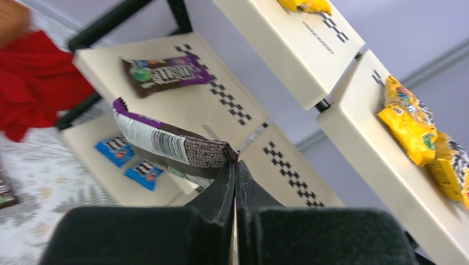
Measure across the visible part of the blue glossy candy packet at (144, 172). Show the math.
Physical span ~ 5.2 cm
Opposite edges: (132, 165), (155, 179)
Apparent span = sqrt((155 - 132)**2 + (179 - 165)**2) = 27 px
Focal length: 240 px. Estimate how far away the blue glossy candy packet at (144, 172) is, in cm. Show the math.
Distance from the camera = focal length * physical span / apparent span = 240 * 5.2 / 27 = 46.2 cm
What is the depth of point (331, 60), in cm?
21.2
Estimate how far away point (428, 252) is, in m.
0.176
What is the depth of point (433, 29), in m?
0.534
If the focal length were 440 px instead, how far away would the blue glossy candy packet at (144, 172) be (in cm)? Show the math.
Distance from the camera = focal length * physical span / apparent span = 440 * 5.2 / 27 = 84.7 cm
